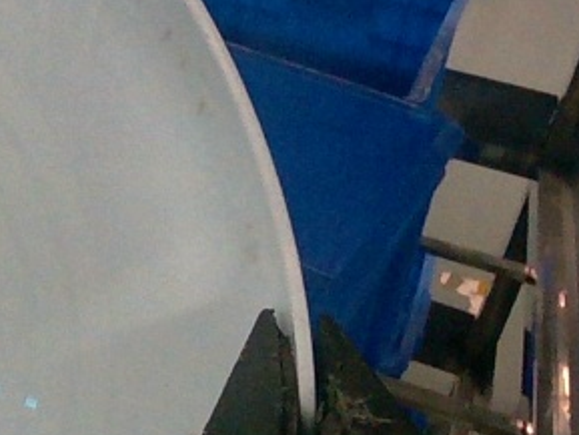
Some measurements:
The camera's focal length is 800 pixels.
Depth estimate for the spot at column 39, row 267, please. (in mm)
about 116 millimeters
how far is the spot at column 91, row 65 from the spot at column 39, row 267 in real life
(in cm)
about 3.1 centimeters
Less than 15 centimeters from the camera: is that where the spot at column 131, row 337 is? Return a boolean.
true
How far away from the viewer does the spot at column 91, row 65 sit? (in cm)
about 10.7 centimeters
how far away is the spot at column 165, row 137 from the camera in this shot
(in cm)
about 10.1 centimeters
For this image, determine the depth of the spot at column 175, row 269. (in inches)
about 4.1 inches
